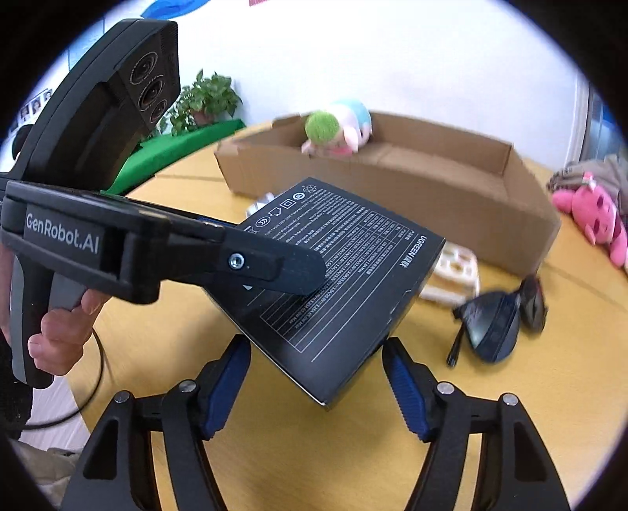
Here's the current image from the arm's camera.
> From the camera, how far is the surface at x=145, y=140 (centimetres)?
The camera is 144.1 centimetres from the surface at x=145, y=140.
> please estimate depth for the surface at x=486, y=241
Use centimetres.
Around 18.7 centimetres.
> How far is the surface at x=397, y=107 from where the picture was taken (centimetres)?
Roughly 78.4 centimetres from the viewpoint.
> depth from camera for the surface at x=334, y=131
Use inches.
I'd say 14.2 inches.
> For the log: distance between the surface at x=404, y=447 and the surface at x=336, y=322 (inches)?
Around 3.7 inches.
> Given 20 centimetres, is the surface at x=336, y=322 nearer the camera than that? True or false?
true
